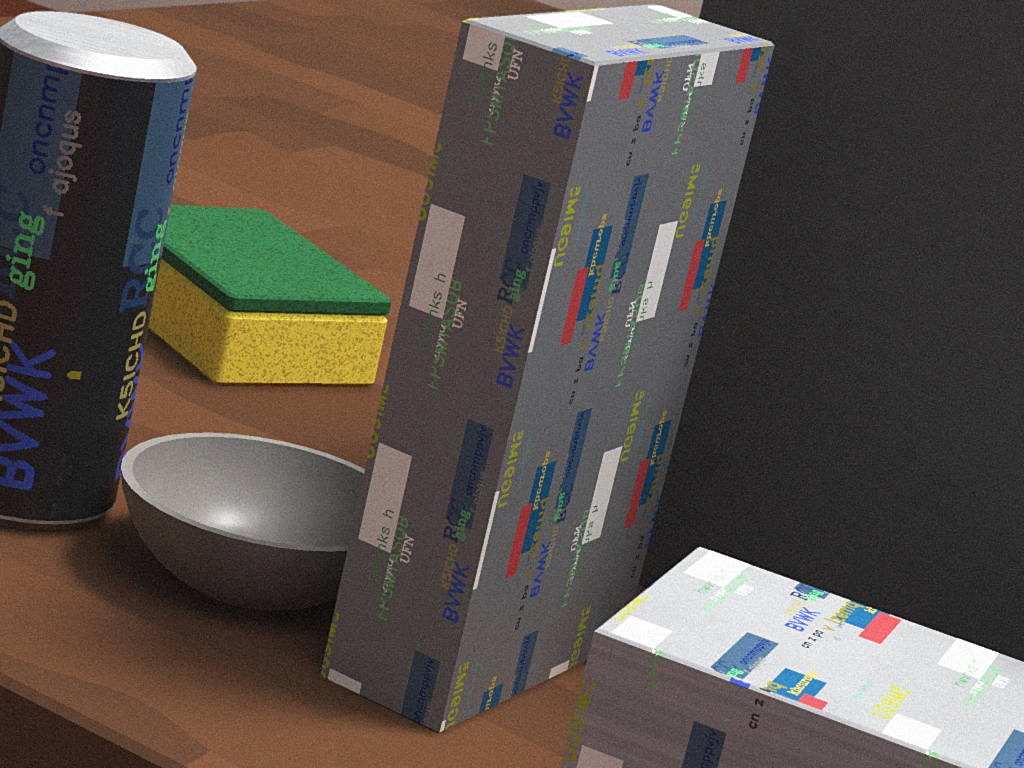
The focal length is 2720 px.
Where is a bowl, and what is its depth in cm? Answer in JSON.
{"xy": [246, 505], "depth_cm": 76.4}
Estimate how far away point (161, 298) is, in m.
0.916
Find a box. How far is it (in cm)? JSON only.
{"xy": [541, 350], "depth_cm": 65.1}
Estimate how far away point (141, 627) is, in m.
0.698
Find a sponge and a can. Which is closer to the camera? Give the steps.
Sponge: pixel (263, 303), depth ≈ 88.3 cm
Can: pixel (79, 250), depth ≈ 71.3 cm
Comparison: 71.3 < 88.3
Closer to the camera: can
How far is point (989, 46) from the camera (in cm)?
69.0
